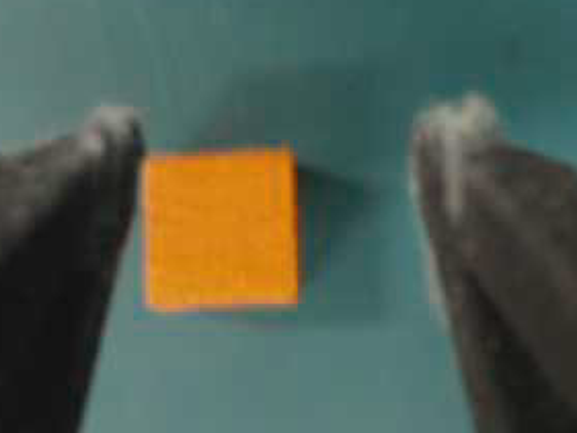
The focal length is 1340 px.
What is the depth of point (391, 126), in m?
0.244
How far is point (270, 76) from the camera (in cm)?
24.6
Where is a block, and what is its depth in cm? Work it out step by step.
Location: (218, 208)
Edges: (217, 152), (224, 308)
Size in pixels = √((224 - 217)² + (308 - 152)²) = 156 px
Actual size ≈ 2.5 cm
Distance from the camera = focal length × actual size / size in pixels = 1340 × 2.5 / 156 = 21.5 cm
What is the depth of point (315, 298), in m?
0.239
